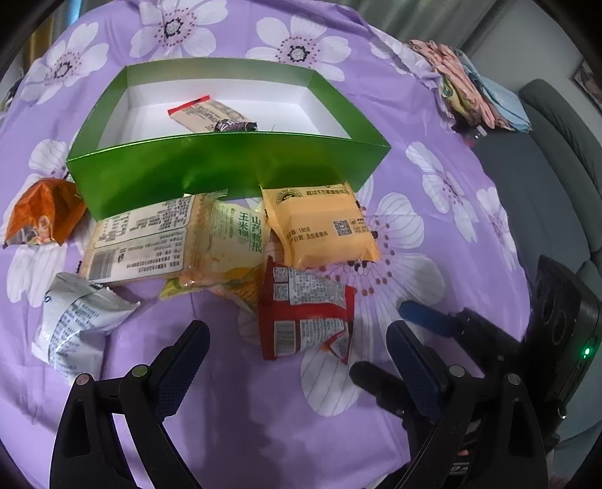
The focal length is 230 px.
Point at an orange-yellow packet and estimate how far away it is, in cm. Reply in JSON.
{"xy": [319, 226], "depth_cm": 17.0}
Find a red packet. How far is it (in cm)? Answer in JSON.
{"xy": [304, 314], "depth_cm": 13.7}
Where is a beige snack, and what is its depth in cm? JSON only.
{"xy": [205, 115], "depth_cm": 21.5}
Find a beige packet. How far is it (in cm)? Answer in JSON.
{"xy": [139, 241], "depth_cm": 11.4}
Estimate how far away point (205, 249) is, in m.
0.12
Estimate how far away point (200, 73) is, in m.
0.21
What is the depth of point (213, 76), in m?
0.22
